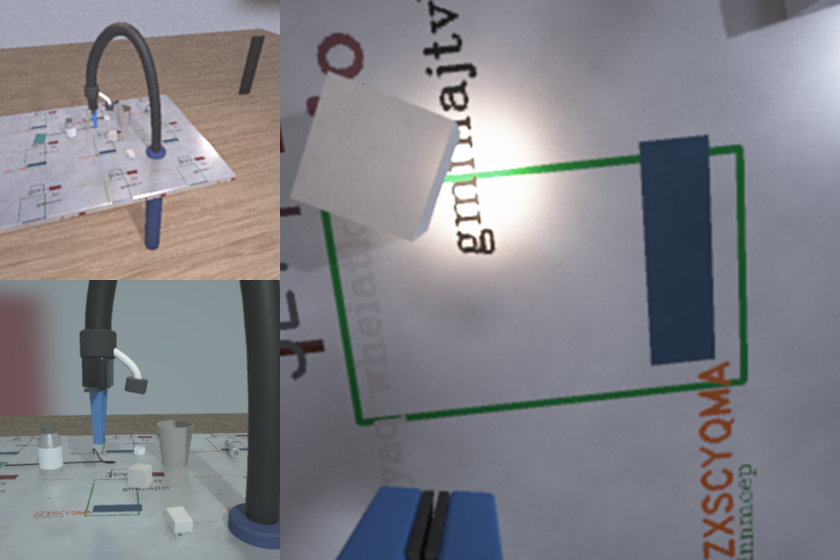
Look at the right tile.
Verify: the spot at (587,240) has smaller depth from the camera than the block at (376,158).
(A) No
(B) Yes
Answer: A
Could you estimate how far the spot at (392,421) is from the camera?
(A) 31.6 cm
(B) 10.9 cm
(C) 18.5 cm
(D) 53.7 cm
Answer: C
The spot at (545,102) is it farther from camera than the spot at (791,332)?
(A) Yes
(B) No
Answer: B
